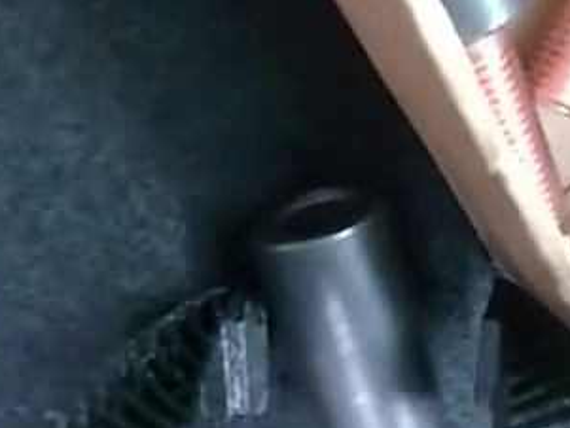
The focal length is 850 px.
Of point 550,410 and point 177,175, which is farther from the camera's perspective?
point 177,175

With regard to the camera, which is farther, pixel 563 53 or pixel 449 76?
pixel 563 53

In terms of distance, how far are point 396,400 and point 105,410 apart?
0.148ft

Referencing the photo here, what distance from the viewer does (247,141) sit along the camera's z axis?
0.123m

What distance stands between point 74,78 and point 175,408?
45 mm

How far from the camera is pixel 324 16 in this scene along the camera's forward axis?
119 millimetres

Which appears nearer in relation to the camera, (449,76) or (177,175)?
(449,76)

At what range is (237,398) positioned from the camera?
0.123m

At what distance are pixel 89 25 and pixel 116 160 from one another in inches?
0.73

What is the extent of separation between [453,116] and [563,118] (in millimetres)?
45

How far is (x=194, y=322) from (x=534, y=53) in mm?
64

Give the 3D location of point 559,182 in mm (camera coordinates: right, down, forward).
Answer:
(43, -5, 131)

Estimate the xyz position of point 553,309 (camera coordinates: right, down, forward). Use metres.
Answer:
(0.035, 0.012, 0.110)

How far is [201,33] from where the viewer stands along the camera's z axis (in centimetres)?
11.6

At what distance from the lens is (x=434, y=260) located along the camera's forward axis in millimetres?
137

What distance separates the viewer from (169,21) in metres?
0.114

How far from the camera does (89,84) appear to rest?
0.115 meters

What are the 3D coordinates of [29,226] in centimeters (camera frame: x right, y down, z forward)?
(-3.5, 0.2, 12.0)

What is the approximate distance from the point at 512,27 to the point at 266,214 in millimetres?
46

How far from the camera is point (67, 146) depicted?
117mm

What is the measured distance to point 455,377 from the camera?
0.145 meters
